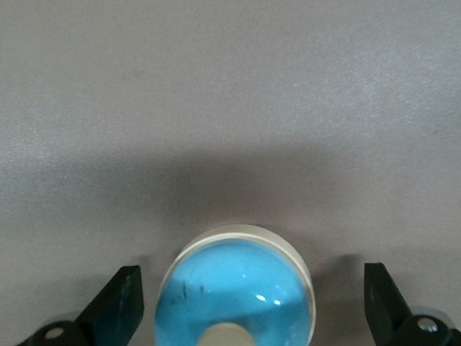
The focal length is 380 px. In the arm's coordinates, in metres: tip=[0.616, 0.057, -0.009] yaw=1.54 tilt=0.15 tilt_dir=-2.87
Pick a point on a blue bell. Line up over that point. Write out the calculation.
Blue bell: pixel (234, 302)
Spot straight below the gripper: (253, 271)
Error right in the image ≈ -0.002 m
Error up in the image ≈ 0.002 m
Image right, in the arm's axes = (cos(yaw), sin(yaw)) = (cos(1.54), sin(1.54)) = (0.031, 1.000)
Image up, in the arm's axes = (-sin(yaw), cos(yaw)) = (-1.000, 0.031)
Move = error right · image right + error up · image up = -0.002 · (0.031, 1.000) + 0.002 · (-1.000, 0.031) = (-0.002, -0.002) m
New position = tip + move = (0.616, 0.057) + (-0.002, -0.002) = (0.614, 0.055) m
Length of the move = √((-0.002)² + (-0.002)²) = 0.003 m
Lined up before moving (within 0.02 m)? 0.003 < 0.02, so yes
